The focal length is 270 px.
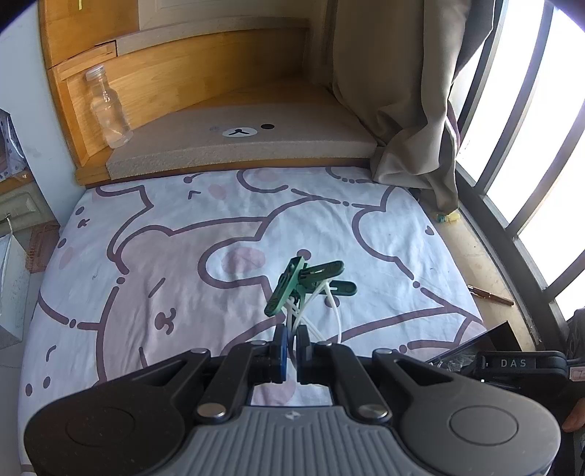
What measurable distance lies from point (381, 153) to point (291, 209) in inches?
9.72

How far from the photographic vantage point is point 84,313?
0.956 ft

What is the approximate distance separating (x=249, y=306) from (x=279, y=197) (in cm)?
21.3

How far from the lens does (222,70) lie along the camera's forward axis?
566 mm

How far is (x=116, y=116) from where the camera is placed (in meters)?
0.394

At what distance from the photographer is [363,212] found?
1.501 feet

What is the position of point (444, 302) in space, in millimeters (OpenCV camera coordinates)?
(228, 52, 362)

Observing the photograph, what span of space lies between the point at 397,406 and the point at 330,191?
0.454 meters

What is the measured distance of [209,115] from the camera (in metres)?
0.518

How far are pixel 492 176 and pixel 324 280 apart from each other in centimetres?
50.8

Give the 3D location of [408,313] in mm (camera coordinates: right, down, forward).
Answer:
(158, 62, 344)

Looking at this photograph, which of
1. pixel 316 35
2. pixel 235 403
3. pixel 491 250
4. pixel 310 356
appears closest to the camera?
pixel 235 403

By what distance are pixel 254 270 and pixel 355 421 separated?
12.13 inches

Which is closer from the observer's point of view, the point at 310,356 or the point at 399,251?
the point at 310,356

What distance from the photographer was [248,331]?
30.7 cm

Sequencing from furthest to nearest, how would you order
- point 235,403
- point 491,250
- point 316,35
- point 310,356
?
point 316,35, point 491,250, point 310,356, point 235,403

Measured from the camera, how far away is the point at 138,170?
0.432 metres

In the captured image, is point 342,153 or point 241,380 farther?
point 342,153

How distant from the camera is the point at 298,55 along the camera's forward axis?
743 millimetres

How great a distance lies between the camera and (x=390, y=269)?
38.6 cm

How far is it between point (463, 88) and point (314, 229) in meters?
0.496

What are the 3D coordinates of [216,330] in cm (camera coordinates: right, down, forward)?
(-8.7, 7.3, 30.3)

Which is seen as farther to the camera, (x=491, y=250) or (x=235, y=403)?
(x=491, y=250)
